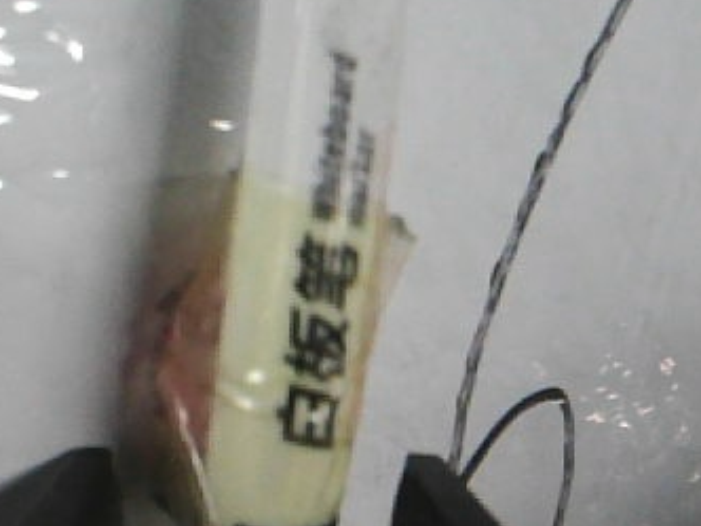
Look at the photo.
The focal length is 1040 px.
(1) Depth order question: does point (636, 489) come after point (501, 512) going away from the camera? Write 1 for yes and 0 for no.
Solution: 1
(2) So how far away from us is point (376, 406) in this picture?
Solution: 141 mm.
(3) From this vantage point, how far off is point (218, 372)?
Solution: 105 mm.
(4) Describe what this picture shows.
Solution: A close-up of a whiteboard marker with Chinese and English lettering, in front of a shiny light grey surface with a thin dark twisted cord to its right and dark gripper tips at the bottom edge.
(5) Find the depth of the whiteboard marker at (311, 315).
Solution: 102 mm.
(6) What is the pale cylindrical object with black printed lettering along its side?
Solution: It is a whiteboard marker.
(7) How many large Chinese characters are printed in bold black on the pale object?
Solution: Three characters.
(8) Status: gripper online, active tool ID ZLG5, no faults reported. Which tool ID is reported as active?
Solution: The active tool ID is ZLG5.
